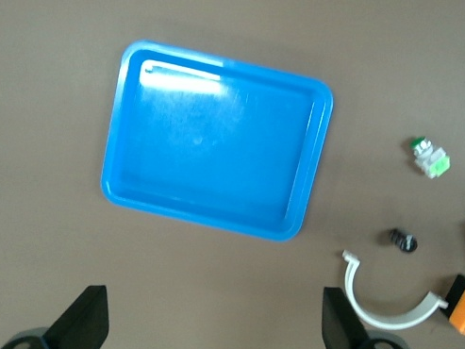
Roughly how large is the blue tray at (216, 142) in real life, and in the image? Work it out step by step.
Actual size ≈ 33.4 cm
Edge pixels: (110, 118), (317, 164)
Apparent size = √((317 − 110)² + (164 − 118)²) = 212 px
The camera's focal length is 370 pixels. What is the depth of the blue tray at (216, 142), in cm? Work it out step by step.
Distance from the camera = focal length × actual size ÷ apparent size = 370 × 33.4 ÷ 212 = 58.3 cm
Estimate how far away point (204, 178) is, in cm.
61.2
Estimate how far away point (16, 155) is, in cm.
61.3
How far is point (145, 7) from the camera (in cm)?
57.2
